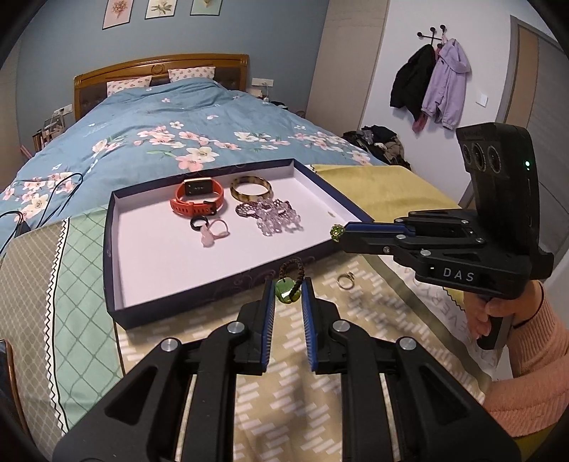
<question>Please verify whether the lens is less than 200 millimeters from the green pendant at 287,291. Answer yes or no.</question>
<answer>Yes.</answer>
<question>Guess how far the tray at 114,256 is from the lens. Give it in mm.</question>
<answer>~174 millimeters.</answer>
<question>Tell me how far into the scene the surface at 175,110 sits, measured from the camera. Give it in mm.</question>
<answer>~1031 millimeters.</answer>
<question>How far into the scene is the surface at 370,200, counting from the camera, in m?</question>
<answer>~0.363 meters.</answer>
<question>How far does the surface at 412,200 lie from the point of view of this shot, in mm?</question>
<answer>~400 millimeters.</answer>
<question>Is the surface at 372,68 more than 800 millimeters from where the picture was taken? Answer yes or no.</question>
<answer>Yes.</answer>
